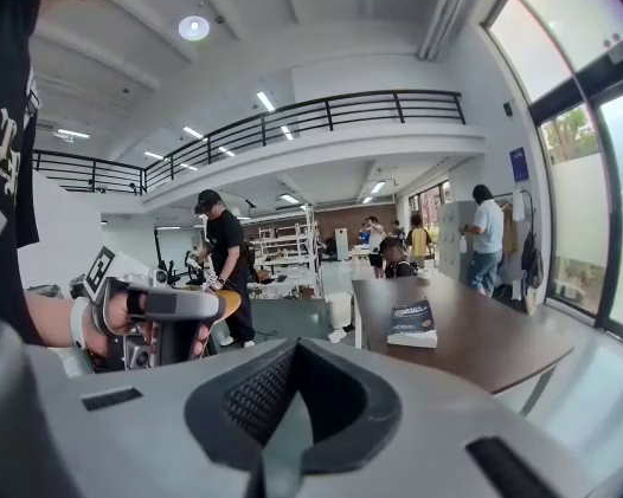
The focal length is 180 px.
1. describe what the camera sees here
A wide-angle view from a gripper of a bright, two-level workshop with a railed balcony, a brown table with a book on it, and several people standing or working around the room.
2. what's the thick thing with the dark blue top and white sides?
It's a thick paperback book.
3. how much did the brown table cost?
Can't tell from the photo.
4. Which has more distance from the camera: the point at (364, 140) or the book at (412, 317)?
The point at (364, 140) is farther.
